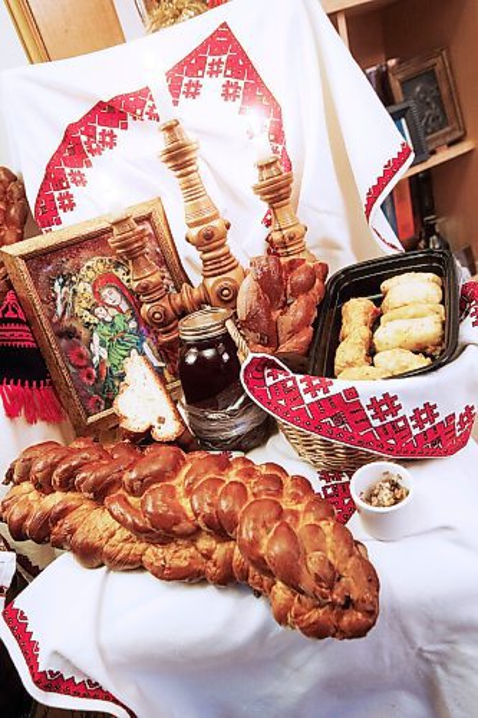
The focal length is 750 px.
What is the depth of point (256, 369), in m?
0.735
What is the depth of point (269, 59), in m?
0.939
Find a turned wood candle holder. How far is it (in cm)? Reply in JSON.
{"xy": [282, 210], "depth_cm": 90.7}
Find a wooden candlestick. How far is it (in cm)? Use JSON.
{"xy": [198, 237], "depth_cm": 89.1}
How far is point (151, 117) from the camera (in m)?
0.944
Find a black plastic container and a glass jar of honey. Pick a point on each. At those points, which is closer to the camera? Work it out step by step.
Black plastic container: at (371, 290), depth ≈ 91.0 cm
Glass jar of honey: at (217, 385), depth ≈ 80.2 cm
Comparison: 80.2 < 91.0
Closer to the camera: glass jar of honey
